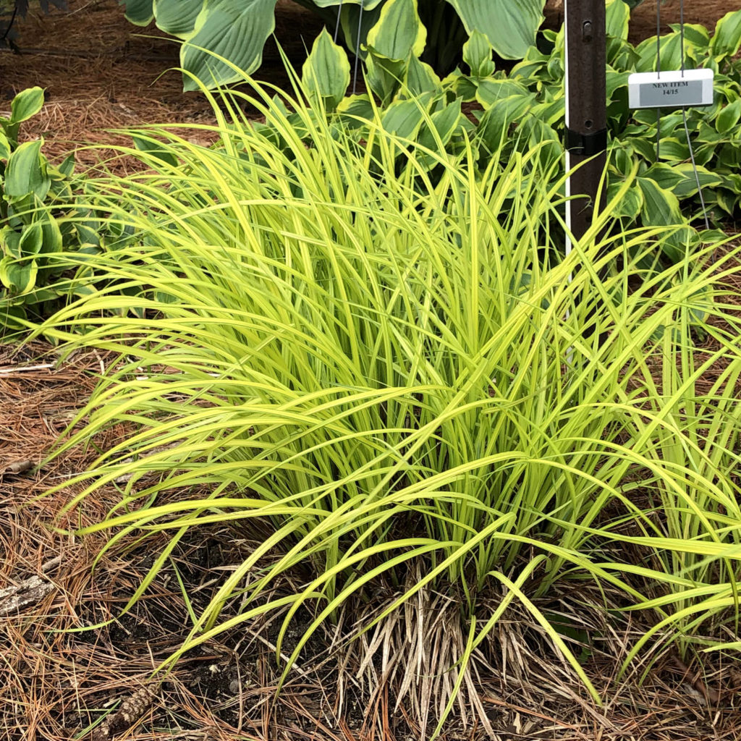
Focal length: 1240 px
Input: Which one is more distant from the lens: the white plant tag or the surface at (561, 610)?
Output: the white plant tag
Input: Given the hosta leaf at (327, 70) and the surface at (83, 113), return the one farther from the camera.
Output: the surface at (83, 113)
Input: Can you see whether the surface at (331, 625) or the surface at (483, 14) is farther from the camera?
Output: the surface at (483, 14)
